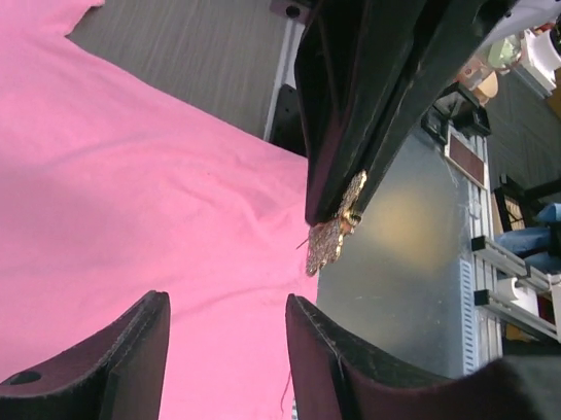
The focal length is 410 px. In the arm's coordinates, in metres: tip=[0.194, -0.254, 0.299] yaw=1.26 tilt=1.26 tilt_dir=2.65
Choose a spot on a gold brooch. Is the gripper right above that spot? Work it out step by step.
Gold brooch: at (327, 236)
Going straight down, the gripper lands at: (84, 355)
Error right in the picture ≈ 0.028 m
Error up in the picture ≈ 0.022 m
Picture right, in the arm's axes = (cos(yaw), sin(yaw)) = (cos(1.26), sin(1.26)) = (0.306, 0.952)
Picture up, in the arm's axes = (-sin(yaw), cos(yaw)) = (-0.952, 0.306)
Move = error right × picture right + error up × picture up = 0.028 × (0.306, 0.952) + 0.022 × (-0.952, 0.306) = (-0.012, 0.033) m
Target = tip + move = (0.194, -0.254) + (-0.012, 0.033) = (0.182, -0.221) m
Distance to move = √((-0.012)² + 0.033²) = 0.035 m
Lined up (within 0.02 m)? 0.035 ≥ 0.02, so no
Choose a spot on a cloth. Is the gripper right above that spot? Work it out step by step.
Cloth: at (71, 190)
Going straight down, the gripper lands at: (84, 355)
Error right in the picture ≈ -0.032 m
Error up in the picture ≈ 0.162 m
Picture right, in the arm's axes = (cos(yaw), sin(yaw)) = (cos(1.26), sin(1.26)) = (0.306, 0.952)
Picture up, in the arm's axes = (-sin(yaw), cos(yaw)) = (-0.952, 0.306)
Move = error right × picture right + error up × picture up = -0.032 × (0.306, 0.952) + 0.162 × (-0.952, 0.306) = (-0.164, 0.019) m
Target = tip + move = (0.194, -0.254) + (-0.164, 0.019) = (0.030, -0.235) m
Distance to move = √((-0.164)² + 0.019²) = 0.165 m
Lined up (within 0.02 m)? 0.165 ≥ 0.02, so no
